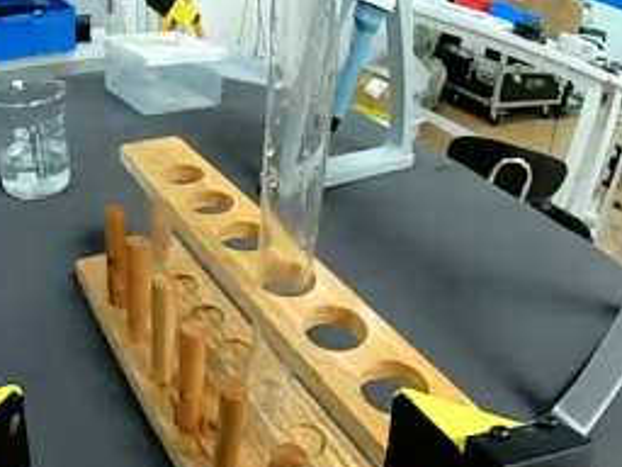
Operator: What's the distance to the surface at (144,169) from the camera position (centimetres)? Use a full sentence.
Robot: The distance from the camera to the surface at (144,169) comes out to 24.5 cm.
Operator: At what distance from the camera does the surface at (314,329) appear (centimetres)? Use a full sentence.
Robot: The depth of the surface at (314,329) is 29.1 cm.
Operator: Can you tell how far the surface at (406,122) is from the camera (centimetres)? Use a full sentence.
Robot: The surface at (406,122) is at a depth of 47.0 cm.
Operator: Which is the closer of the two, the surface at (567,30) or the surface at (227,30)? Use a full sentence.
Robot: Comparing the surface at (567,30) with the surface at (227,30), the nearer to the camera is the surface at (227,30).
